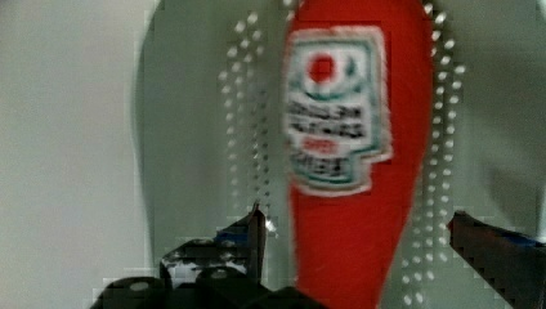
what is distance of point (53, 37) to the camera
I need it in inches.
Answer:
Roughly 9.3 inches
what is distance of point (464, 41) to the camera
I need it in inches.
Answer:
Roughly 8.1 inches
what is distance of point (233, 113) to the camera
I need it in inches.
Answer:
Roughly 9.1 inches
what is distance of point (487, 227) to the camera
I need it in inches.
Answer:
Roughly 5.7 inches
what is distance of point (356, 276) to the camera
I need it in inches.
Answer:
Roughly 7.8 inches
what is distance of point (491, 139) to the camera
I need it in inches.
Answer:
Roughly 8.3 inches
